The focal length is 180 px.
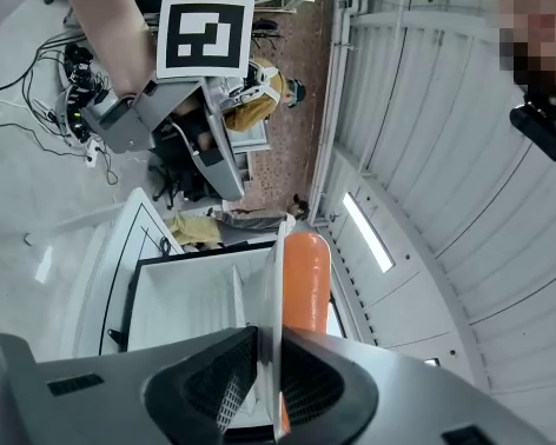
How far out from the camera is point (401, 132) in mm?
1706

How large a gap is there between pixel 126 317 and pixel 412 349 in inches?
112.12

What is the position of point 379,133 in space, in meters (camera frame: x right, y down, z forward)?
(1.304, -1.153, 2.037)

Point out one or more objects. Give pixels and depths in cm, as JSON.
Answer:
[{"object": "carrot", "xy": [305, 284], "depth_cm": 12.0}]

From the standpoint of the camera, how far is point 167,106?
0.130 meters

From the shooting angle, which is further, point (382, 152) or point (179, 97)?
point (382, 152)

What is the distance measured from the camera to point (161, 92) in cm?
12.4

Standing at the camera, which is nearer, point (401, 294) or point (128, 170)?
point (128, 170)

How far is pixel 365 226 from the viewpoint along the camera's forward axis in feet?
6.830

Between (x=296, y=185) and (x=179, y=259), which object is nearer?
(x=179, y=259)

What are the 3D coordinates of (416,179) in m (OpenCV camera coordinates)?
(1.464, -0.480, 1.637)

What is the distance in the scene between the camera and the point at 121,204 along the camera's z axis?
0.493 metres

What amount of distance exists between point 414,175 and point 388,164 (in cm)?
42.2

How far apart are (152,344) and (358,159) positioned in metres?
3.050

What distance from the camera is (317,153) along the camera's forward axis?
320.3 cm

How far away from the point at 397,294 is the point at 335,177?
7.606ft

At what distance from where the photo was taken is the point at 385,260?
1765 millimetres

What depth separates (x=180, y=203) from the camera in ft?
8.835
